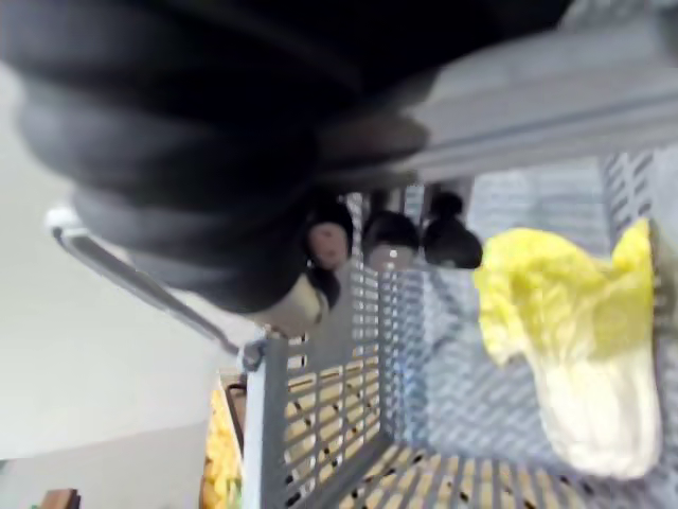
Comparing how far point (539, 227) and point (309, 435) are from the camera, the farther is point (539, 227).
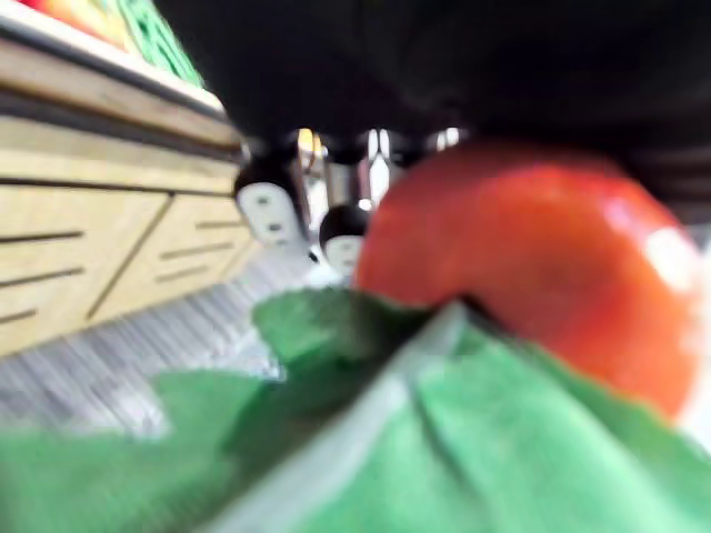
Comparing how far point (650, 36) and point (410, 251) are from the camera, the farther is point (410, 251).
